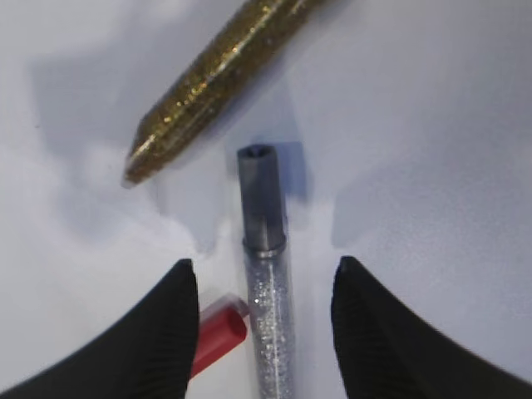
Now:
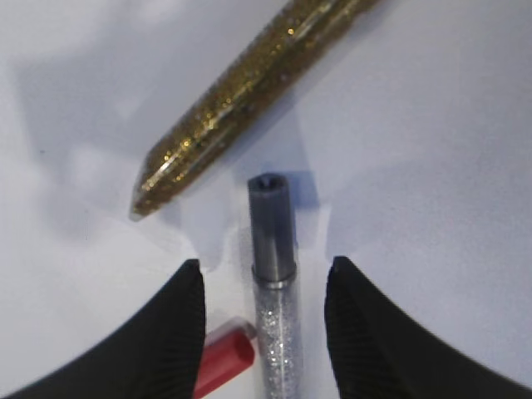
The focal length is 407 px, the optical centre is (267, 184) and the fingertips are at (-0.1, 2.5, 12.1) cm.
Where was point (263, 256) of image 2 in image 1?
[253, 225]
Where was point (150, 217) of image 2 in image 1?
[141, 186]
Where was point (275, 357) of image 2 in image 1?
[266, 331]
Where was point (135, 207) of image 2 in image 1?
[127, 174]
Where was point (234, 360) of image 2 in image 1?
[228, 335]
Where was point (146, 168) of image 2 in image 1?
[138, 135]
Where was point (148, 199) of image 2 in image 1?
[140, 165]
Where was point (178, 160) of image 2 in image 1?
[168, 126]
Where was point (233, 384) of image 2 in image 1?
[226, 360]
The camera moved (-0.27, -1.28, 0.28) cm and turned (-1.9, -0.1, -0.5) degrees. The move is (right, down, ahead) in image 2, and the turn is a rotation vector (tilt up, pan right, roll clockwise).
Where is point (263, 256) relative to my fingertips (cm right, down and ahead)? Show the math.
In image 1: (253, 225)
Lens distortion: small
Corrected for the turn = (253, 225) rotated by (1.9, 0.1, 0.5) degrees = (253, 211)
Shift in y = 211 - 256 = -45 px
Pixels from centre = 211 - 184 = 27 px
Depth = (focal length · move down - pixels from centre · move ahead) / shift = (407 · (-1.28) - 27 · 0.28) / (-45) = (-520.96 - 7.56) / (-45) = -528.52 / (-45) = 11.7 cm
Right of the camera = (x - centre x) · depth / focal length = (263 - 267) · 11.7 / 407 = -0.1 cm
Down from the camera = (y - centre y) · depth / focal length = (256 - 184) · 11.7 / 407 = 2.1 cm
Offset = (right, down, depth) - fingertips = (-0.1, 2.1, 11.7) - (-0.1, 2.5, 12.1) = (0.0, -0.4, -0.4) cm
Would closing now pinch that exact spot? yes
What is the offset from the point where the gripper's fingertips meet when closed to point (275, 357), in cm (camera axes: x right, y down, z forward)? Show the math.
In image 1: (266, 331)
Lens distortion: small
Corrected for the turn = (266, 331) rotated by (1.9, 0.1, 0.5) degrees = (266, 316)
Shift in y = 316 - 357 = -41 px
Pixels from centre = 316 - 184 = 132 px
Depth = (focal length · move down - pixels from centre · move ahead) / shift = (407 · (-1.28) - 132 · 0.28) / (-41) = (-520.96 - 36.96) / (-41) = -557.92 / (-41) = 13.6 cm
Right of the camera = (x - centre x) · depth / focal length = (275 - 267) · 13.6 / 407 = 0.3 cm
Down from the camera = (y - centre y) · depth / focal length = (357 - 184) · 13.6 / 407 = 5.8 cm
Offset = (right, down, depth) - fingertips = (0.3, 5.8, 13.6) - (-0.1, 2.5, 12.1) = (0.4, 3.3, 1.5) cm
Would closing now pinch that exact spot? no
